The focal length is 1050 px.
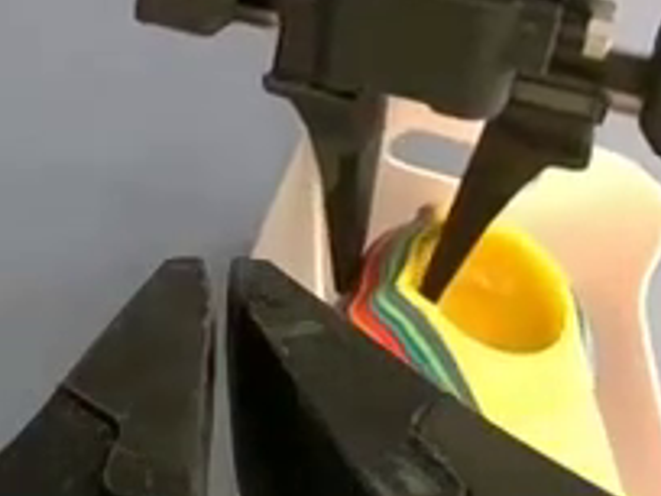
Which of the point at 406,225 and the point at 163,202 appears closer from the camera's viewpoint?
the point at 406,225

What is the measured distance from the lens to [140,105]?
43.5cm

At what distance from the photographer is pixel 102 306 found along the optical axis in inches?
14.62

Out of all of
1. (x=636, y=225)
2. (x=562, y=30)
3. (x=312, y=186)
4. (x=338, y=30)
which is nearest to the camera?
(x=338, y=30)

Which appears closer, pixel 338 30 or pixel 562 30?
pixel 338 30

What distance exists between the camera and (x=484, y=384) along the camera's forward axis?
12.63 inches

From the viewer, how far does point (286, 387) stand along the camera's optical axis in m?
0.08

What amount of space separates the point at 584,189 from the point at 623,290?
1.47 inches

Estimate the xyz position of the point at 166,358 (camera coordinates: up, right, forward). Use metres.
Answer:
(-0.008, -0.013, 0.082)

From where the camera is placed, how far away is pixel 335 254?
0.35 meters

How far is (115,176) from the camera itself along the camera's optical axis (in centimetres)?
40.7

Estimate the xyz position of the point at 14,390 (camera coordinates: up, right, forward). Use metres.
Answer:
(-0.047, -0.103, 0.338)

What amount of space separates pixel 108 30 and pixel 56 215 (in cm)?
10.6

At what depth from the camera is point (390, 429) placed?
73mm

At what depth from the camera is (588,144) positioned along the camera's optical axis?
310 millimetres

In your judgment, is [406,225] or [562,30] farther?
[406,225]

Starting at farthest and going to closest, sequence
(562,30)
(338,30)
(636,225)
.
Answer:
(636,225)
(562,30)
(338,30)

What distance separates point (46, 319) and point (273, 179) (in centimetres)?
12.2

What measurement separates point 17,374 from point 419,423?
291 mm

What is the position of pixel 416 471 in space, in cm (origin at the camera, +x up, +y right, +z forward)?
(-1.3, 0.5, 6.8)

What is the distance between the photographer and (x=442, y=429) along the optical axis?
0.07 meters

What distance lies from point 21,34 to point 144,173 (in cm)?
8.5

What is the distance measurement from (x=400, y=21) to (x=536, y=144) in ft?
0.26
